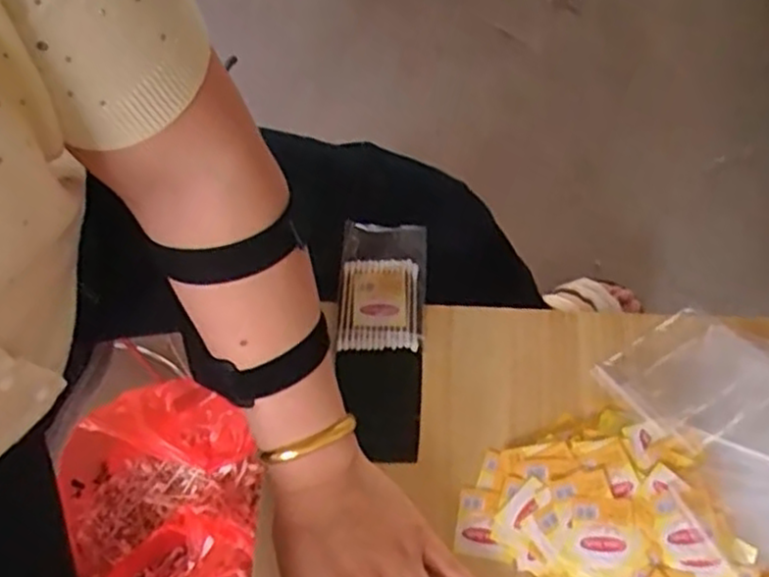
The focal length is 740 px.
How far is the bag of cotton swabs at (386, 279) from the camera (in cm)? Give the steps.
Edge pixels: (385, 226), (377, 351)
True span ≈ 9.4 cm
Apparent span = sqrt((385 - 377)^2 + (351 - 226)^2) = 125 px
Depth = focal length * true span / apparent span = 740 * 9.4 / 125 = 55.6 cm
